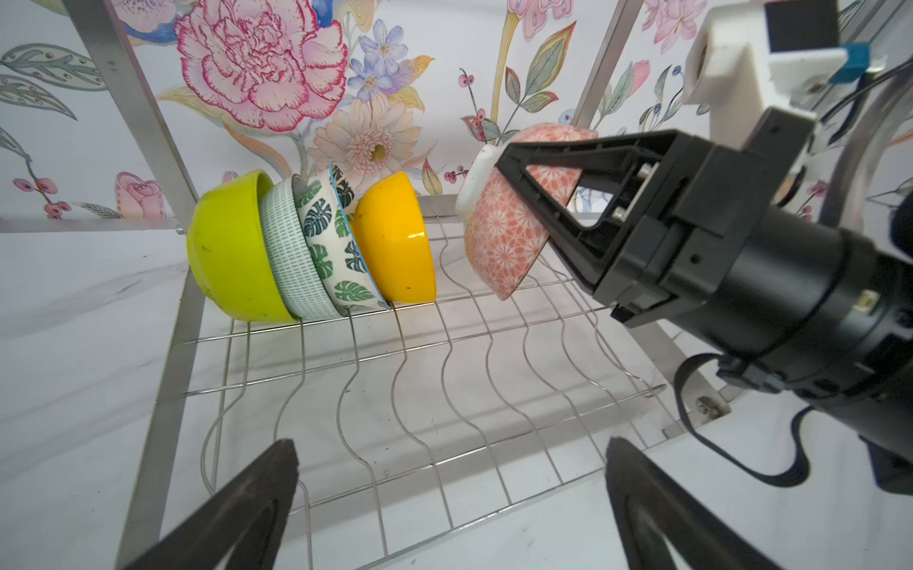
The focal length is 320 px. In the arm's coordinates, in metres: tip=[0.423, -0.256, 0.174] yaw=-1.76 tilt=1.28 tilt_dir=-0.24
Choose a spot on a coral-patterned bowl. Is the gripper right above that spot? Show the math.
Coral-patterned bowl: at (498, 247)
Going straight down, the gripper lands at: (413, 550)
Error right in the image ≈ 0.030 m
Error up in the image ≈ 0.110 m
Image right, in the arm's axes = (cos(yaw), sin(yaw)) = (cos(-1.76), sin(-1.76)) = (-0.188, -0.982)
Image up, in the arm's axes = (-sin(yaw), cos(yaw)) = (0.982, -0.188)
Move = error right × image right + error up × image up = 0.030 × (-0.188, -0.982) + 0.110 × (0.982, -0.188) = (0.102, -0.050) m
New position = tip + move = (0.423, -0.256) + (0.102, -0.050) = (0.525, -0.306) m
Length of the move = √(0.102² + (-0.050)²) = 0.114 m
Lined up (within 0.02 m)? 0.114 ≥ 0.02, so no
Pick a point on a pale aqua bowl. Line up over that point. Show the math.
Pale aqua bowl: at (284, 257)
Going straight down, the gripper lands at: (413, 550)
Error right in the image ≈ -0.101 m
Error up in the image ≈ 0.129 m
Image right, in the arm's axes = (cos(yaw), sin(yaw)) = (cos(-1.76), sin(-1.76)) = (-0.188, -0.982)
Image up, in the arm's axes = (-sin(yaw), cos(yaw)) = (0.982, -0.188)
Move = error right × image right + error up × image up = -0.101 × (-0.188, -0.982) + 0.129 × (0.982, -0.188) = (0.146, 0.075) m
New position = tip + move = (0.423, -0.256) + (0.146, 0.075) = (0.569, -0.181) m
Length of the move = √(0.146² + 0.075²) = 0.164 m
Lined up already (within 0.02 m)? 0.164 ≥ 0.02, so no
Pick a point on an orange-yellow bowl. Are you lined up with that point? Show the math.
Orange-yellow bowl: at (395, 241)
Going straight down, the gripper lands at: (413, 550)
Error right in the image ≈ -0.032 m
Error up in the image ≈ 0.157 m
Image right, in the arm's axes = (cos(yaw), sin(yaw)) = (cos(-1.76), sin(-1.76)) = (-0.188, -0.982)
Image up, in the arm's axes = (-sin(yaw), cos(yaw)) = (0.982, -0.188)
Move = error right × image right + error up × image up = -0.032 × (-0.188, -0.982) + 0.157 × (0.982, -0.188) = (0.160, 0.002) m
New position = tip + move = (0.423, -0.256) + (0.160, 0.002) = (0.583, -0.254) m
Length of the move = √(0.160² + 0.002²) = 0.160 m
Lined up (within 0.02 m)? 0.160 ≥ 0.02, so no
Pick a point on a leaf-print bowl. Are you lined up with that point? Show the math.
Leaf-print bowl: at (326, 236)
Going straight down, the gripper lands at: (413, 550)
Error right in the image ≈ -0.077 m
Error up in the image ≈ 0.142 m
Image right, in the arm's axes = (cos(yaw), sin(yaw)) = (cos(-1.76), sin(-1.76)) = (-0.188, -0.982)
Image up, in the arm's axes = (-sin(yaw), cos(yaw)) = (0.982, -0.188)
Move = error right × image right + error up × image up = -0.077 × (-0.188, -0.982) + 0.142 × (0.982, -0.188) = (0.154, 0.049) m
New position = tip + move = (0.423, -0.256) + (0.154, 0.049) = (0.577, -0.207) m
Length of the move = √(0.154² + 0.049²) = 0.162 m
Lined up (within 0.02 m)? 0.162 ≥ 0.02, so no
